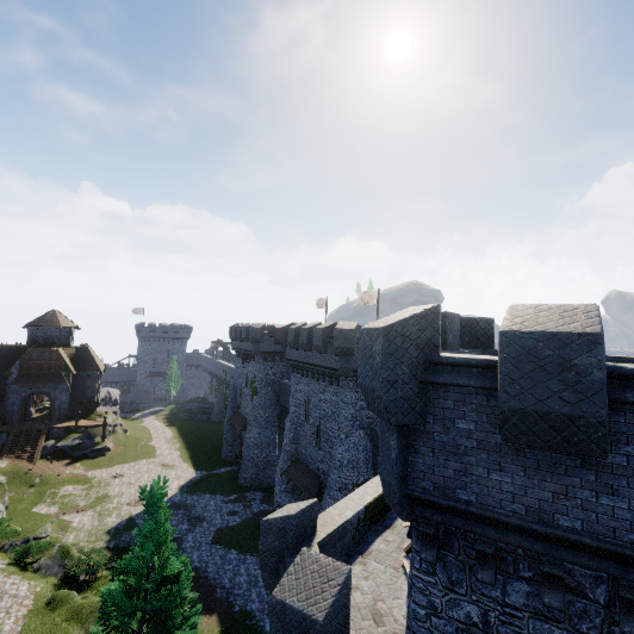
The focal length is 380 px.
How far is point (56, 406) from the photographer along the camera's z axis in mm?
48348

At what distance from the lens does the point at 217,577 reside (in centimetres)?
2682

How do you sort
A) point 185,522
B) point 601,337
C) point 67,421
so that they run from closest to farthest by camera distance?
point 601,337, point 185,522, point 67,421

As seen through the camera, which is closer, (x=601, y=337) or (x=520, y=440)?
(x=601, y=337)

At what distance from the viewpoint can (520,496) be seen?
250 inches

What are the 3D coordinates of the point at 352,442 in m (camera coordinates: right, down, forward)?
(2.30, 8.20, 25.40)

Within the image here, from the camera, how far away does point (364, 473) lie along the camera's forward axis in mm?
25207

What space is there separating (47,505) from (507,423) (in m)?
42.7

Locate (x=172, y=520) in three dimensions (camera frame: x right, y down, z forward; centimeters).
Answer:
(-1242, 1742, 3383)

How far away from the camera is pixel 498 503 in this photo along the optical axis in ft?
21.4

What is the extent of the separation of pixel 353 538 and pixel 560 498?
30.7 ft

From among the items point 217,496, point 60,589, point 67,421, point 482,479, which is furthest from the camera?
point 67,421

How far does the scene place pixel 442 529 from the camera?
7.47 metres

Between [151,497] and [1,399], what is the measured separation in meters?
49.1

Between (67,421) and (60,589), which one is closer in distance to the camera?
(60,589)

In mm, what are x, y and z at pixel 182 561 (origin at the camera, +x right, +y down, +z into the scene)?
(-4596, 8388, 13595)

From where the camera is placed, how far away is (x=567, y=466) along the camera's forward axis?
5997 millimetres

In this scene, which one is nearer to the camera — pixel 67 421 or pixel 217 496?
pixel 217 496

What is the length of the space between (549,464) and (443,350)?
3479 millimetres

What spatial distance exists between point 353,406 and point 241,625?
13.7 m

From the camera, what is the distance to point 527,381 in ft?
19.3

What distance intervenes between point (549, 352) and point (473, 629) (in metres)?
5.27

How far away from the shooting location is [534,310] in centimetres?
663
